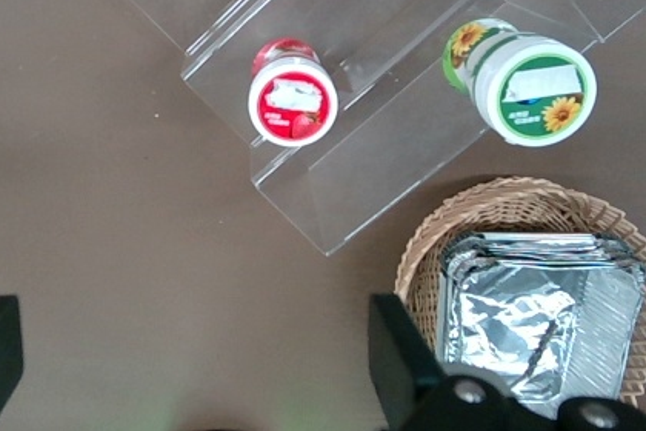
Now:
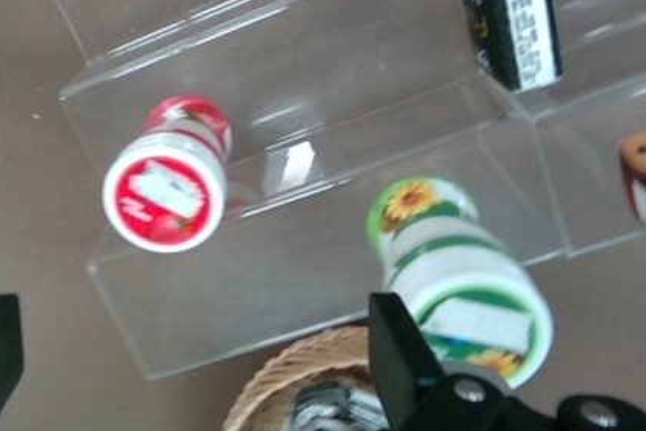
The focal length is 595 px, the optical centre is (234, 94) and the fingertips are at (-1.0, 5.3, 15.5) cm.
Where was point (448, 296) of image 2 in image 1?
[512, 73]
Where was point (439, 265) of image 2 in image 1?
[498, 58]
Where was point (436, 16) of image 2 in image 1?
out of view
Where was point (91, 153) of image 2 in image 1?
[218, 111]
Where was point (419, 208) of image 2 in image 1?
[475, 40]
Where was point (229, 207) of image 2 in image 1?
[339, 98]
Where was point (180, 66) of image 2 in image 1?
[262, 21]
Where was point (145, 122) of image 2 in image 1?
[252, 69]
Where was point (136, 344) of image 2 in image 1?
[306, 232]
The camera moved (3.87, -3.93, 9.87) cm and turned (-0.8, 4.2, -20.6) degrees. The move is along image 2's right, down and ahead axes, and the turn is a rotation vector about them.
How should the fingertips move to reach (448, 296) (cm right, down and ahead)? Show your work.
Same point in image 1: (512, 73)
Lens distortion: small
With the camera's turn undone = (512, 73) rotated by (0.8, -4.2, 20.6) degrees = (453, 154)
Parallax in y = 154 - 296 = -142 px
Pixels from centre = 154 - 94 = 60 px
Depth = (focal length · move down - pixels from centre · move ahead) / parallax = (595 · (-3.93) - 60 · 9.87) / (-142) = (-2338.35 - 592.2) / (-142) = -2930.55 / (-142) = 20.6 cm
Right of the camera = (x - centre x) · depth / focal length = (448 - 234) · 20.6 / 595 = 7.4 cm
Down from the camera = (y - centre y) · depth / focal length = (296 - 94) · 20.6 / 595 = 7.0 cm
From the fingertips = (right, down, depth) - fingertips = (7.4, 7.0, 20.6) - (-1.0, 5.3, 15.5) = (8.4, 1.7, 5.1) cm
Between the fingers? no
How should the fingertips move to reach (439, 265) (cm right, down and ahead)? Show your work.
Same point in image 1: (498, 58)
Lens distortion: small
With the camera's turn undone = (498, 58) rotated by (0.8, -4.2, 20.6) degrees = (446, 136)
Parallax in y = 136 - 265 = -129 px
Pixels from centre = 136 - 94 = 42 px
Depth = (focal length · move down - pixels from centre · move ahead) / parallax = (595 · (-3.93) - 42 · 9.87) / (-129) = (-2338.35 - 414.54) / (-129) = -2752.89 / (-129) = 21.3 cm
Right of the camera = (x - centre x) · depth / focal length = (439 - 234) · 21.3 / 595 = 7.3 cm
Down from the camera = (y - centre y) · depth / focal length = (265 - 94) · 21.3 / 595 = 6.1 cm
From the fingertips = (right, down, depth) - fingertips = (7.3, 6.1, 21.3) - (-1.0, 5.3, 15.5) = (8.3, 0.8, 5.8) cm
Between the fingers? no
